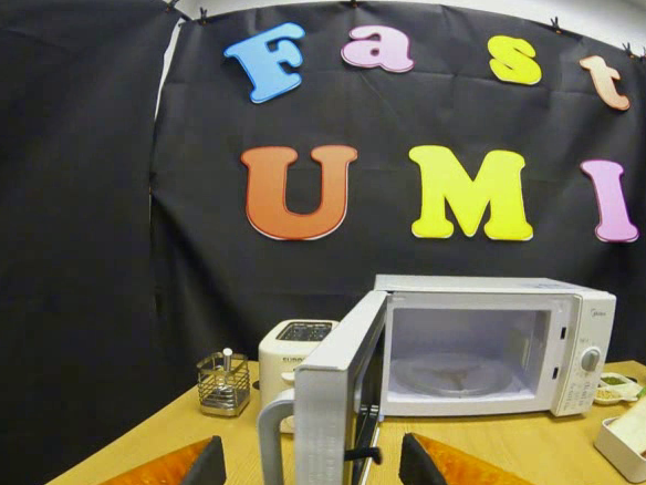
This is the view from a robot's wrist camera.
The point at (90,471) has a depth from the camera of 27.7cm.
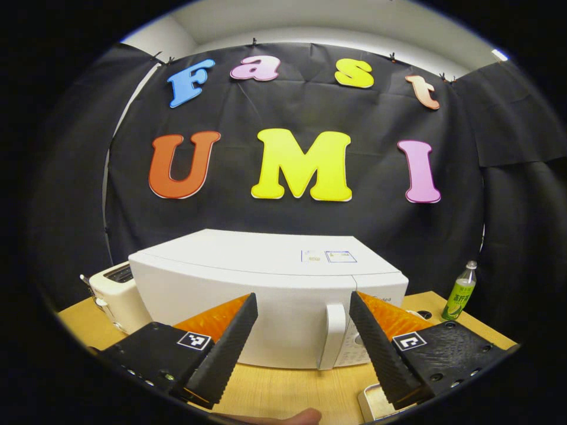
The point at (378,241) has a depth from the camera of 58.4cm.
